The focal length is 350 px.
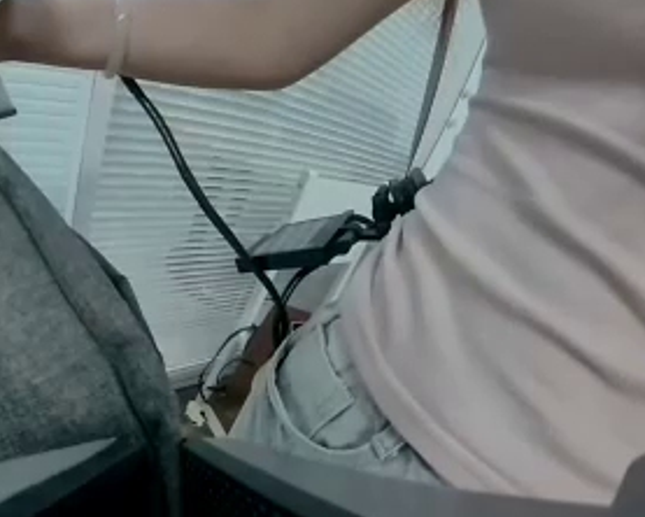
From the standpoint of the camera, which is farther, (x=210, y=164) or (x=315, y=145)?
(x=315, y=145)

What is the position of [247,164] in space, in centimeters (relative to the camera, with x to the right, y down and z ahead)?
(-15.2, -20.7, 75.3)

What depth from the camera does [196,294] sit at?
2.949 ft

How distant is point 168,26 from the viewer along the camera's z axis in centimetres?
22.2

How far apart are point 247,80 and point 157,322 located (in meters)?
0.763

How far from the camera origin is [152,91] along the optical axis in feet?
1.626

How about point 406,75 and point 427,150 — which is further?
point 427,150

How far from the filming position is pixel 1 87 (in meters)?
0.168

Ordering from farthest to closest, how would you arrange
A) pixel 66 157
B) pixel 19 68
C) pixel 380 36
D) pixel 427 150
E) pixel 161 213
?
pixel 427 150
pixel 380 36
pixel 161 213
pixel 66 157
pixel 19 68

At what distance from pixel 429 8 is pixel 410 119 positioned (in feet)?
1.084

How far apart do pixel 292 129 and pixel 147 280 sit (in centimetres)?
48.2

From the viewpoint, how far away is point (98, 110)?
432 mm

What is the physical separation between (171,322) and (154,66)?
0.793 metres

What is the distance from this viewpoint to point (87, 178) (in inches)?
18.86

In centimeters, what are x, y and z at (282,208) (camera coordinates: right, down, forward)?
(-9.9, -13.1, 93.5)

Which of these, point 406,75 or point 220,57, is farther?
point 406,75

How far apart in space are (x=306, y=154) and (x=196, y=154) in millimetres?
313

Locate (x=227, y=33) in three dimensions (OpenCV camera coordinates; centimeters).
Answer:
(-5.9, -17.5, 24.3)

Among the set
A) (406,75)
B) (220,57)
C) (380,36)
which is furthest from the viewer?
(406,75)

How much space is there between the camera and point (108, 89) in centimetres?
42.5

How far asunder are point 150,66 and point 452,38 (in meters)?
1.083

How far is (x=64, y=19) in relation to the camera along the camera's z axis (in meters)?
0.174

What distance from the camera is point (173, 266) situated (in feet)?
2.534
